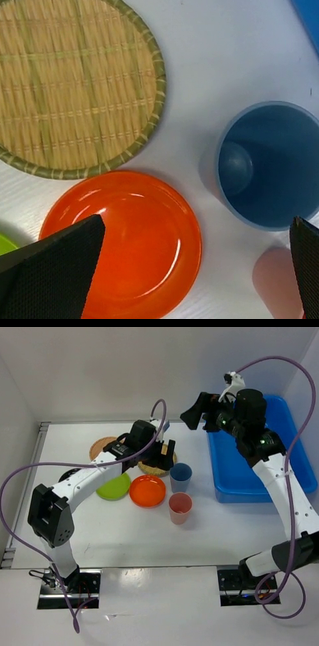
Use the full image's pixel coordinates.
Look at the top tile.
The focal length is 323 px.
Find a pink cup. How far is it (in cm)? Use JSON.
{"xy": [283, 301], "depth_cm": 25.5}
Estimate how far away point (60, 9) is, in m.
0.29
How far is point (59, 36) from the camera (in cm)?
29.0
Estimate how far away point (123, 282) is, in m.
0.31
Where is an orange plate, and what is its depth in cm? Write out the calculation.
Pixel: (132, 247)
Edge pixels: (92, 178), (162, 316)
Apparent span = √((162 - 92)² + (316 - 178)²) = 155 px
True span ≈ 14.8 cm
Distance from the camera = focal length · true span / apparent span = 323 · 14.8 / 155 = 30.8 cm
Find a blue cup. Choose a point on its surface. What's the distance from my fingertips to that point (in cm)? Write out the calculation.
Where the fingertips would meet: pixel (194, 221), depth ≈ 14.9 cm
Blue cup: pixel (275, 165), depth ≈ 29.6 cm
Forward = object depth - fingertip depth = 29.6 - 14.9 = 14.7 cm
Right of the fingertips ≈ 6.8 cm
Down from the fingertips ≈ -3.4 cm
Total distance = √(forward² + right² + down²) = √(14.7² + 6.8² + (-3.4)²) = 16.5 cm
